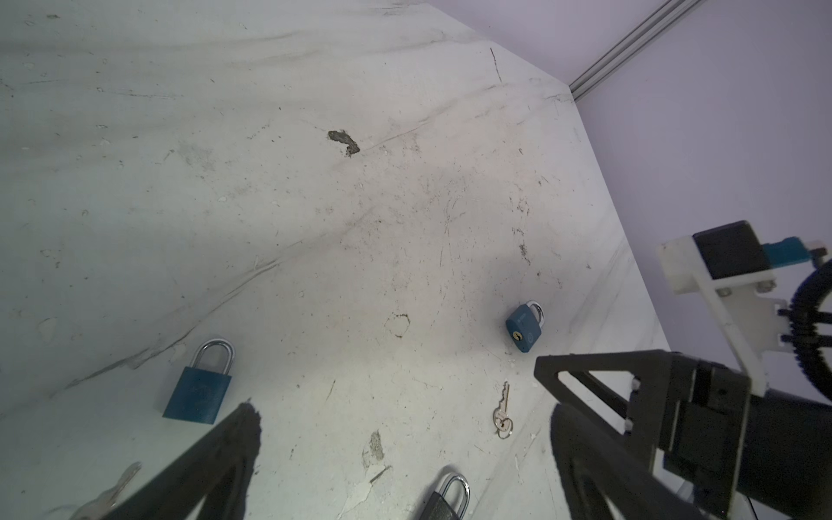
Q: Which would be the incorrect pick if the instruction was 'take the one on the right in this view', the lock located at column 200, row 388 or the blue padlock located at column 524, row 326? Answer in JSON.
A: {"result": "the lock"}
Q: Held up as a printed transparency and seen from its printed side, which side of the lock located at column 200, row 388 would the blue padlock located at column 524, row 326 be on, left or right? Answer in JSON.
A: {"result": "right"}
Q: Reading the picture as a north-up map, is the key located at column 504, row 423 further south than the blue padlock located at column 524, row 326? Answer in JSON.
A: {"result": "yes"}
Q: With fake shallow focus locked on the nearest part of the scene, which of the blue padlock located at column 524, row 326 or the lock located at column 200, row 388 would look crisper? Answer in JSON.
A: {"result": "the lock"}
